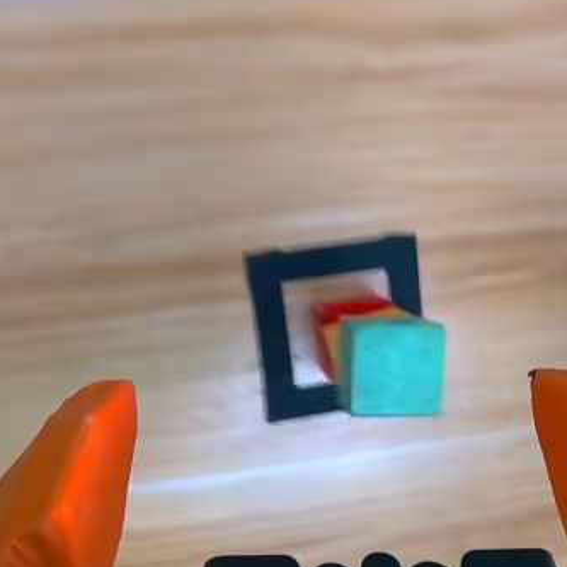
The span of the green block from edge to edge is 2 inches.
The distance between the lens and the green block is 12 inches.
